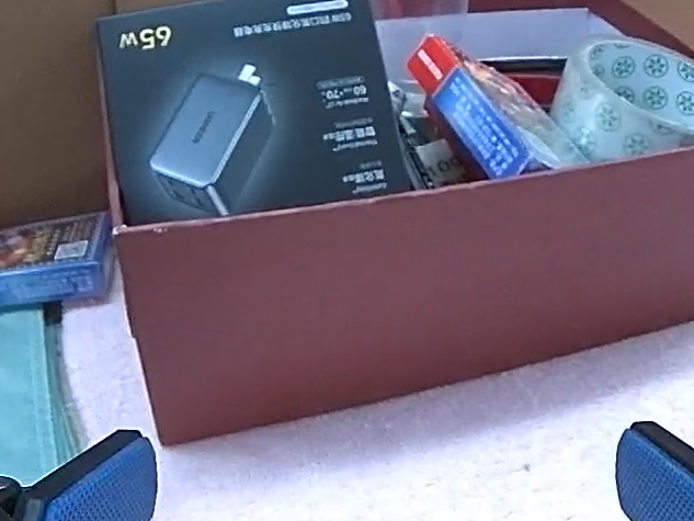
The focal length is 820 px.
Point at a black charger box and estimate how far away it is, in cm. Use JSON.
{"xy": [253, 106], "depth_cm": 28.0}
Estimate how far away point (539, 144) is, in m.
0.312
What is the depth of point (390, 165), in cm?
28.9
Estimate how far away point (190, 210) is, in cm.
27.1
